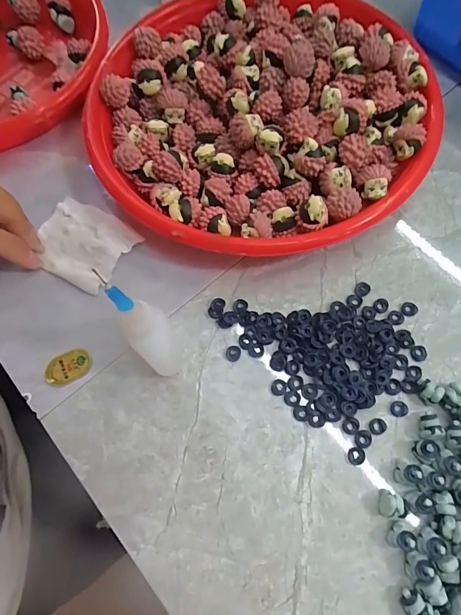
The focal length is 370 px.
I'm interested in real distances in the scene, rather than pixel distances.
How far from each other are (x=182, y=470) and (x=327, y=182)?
0.19m

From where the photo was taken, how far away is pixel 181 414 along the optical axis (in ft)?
0.69

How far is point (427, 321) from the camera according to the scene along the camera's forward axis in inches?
8.44

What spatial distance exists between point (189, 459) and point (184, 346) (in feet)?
0.21

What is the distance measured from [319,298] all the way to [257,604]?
6.52 inches

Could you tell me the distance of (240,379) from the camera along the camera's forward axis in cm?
21.2

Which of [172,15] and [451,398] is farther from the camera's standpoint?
[172,15]

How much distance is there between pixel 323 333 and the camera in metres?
0.21

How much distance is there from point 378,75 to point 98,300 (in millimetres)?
238

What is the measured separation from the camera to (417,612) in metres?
0.16

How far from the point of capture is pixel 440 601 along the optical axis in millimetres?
157

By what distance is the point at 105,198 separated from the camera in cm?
27.0

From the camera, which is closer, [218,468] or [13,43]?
[218,468]

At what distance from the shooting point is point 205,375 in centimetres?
21.5

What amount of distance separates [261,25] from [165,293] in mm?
208

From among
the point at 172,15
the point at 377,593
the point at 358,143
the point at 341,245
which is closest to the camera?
the point at 377,593

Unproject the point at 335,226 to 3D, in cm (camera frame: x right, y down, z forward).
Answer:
(6.1, -4.7, 21.2)

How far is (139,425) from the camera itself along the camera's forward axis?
0.21m

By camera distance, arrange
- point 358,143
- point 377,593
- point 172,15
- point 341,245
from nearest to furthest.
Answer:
point 377,593, point 358,143, point 341,245, point 172,15

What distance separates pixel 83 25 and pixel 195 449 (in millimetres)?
332

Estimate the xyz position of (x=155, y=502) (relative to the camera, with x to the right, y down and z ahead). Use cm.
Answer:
(-4.0, 10.4, 19.4)

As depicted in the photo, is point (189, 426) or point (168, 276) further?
point (168, 276)

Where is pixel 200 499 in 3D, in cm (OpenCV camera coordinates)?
(-1.6, 10.2, 19.2)
